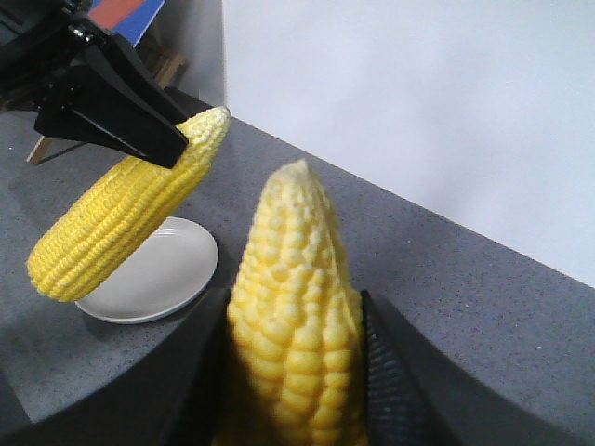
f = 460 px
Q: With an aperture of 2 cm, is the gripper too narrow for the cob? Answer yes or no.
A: Yes
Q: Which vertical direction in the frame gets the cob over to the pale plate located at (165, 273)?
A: Down
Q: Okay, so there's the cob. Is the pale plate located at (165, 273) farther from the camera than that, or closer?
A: Farther
